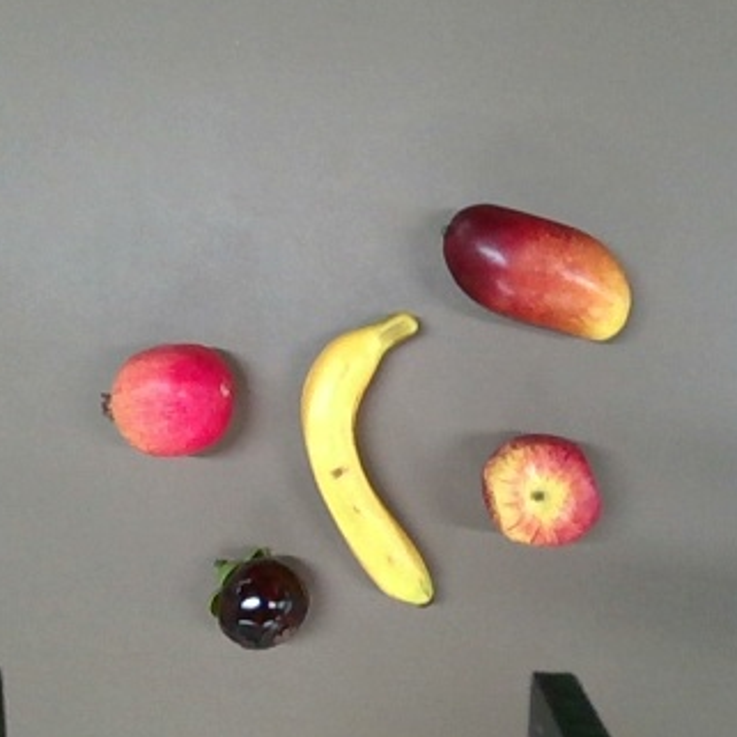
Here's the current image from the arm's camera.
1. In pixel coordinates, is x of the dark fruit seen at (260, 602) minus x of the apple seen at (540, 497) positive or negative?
Negative
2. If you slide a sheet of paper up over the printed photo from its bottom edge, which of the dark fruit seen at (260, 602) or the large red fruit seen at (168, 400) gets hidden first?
The dark fruit
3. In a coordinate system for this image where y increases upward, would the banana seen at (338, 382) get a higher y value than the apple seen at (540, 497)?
Yes
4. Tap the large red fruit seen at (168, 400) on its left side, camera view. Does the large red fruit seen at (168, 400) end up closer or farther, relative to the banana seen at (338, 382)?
Closer
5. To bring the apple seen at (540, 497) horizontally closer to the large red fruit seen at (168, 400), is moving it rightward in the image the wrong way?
Yes
